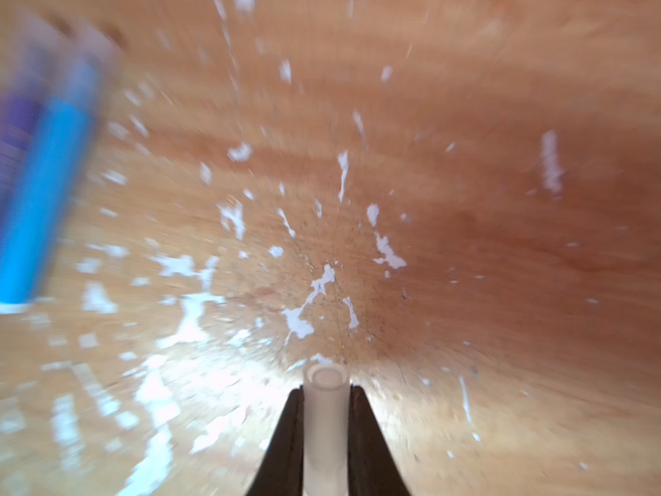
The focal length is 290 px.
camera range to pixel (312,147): 144 mm.
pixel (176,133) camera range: 145 mm.
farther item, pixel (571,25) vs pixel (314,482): Pixel (571,25).
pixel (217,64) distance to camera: 144 mm.
